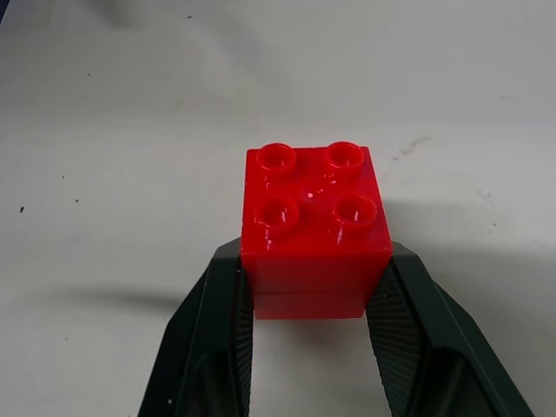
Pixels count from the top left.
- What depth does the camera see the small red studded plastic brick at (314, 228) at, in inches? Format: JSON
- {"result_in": 2.9}
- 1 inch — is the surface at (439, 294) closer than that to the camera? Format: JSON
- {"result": false}
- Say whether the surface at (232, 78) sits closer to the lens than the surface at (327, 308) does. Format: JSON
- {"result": false}
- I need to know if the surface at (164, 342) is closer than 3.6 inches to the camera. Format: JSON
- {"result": true}
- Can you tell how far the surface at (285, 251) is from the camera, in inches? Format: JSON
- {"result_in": 2.8}
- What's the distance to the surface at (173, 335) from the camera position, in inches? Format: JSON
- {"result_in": 2.5}
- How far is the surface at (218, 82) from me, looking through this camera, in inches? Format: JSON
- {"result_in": 6.1}
